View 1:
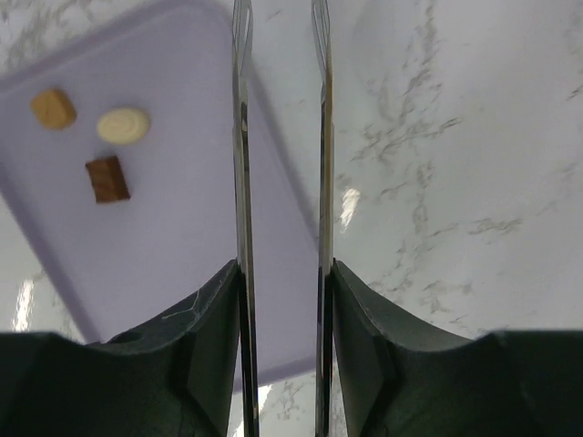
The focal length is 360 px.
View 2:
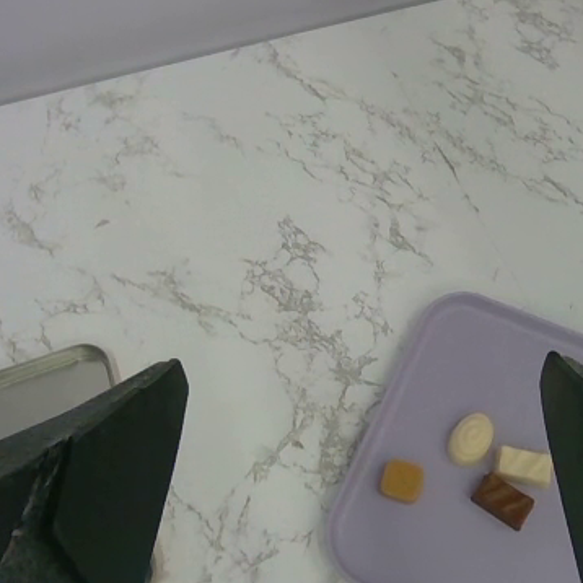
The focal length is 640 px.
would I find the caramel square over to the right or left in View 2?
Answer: Right
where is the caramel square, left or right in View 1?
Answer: Left
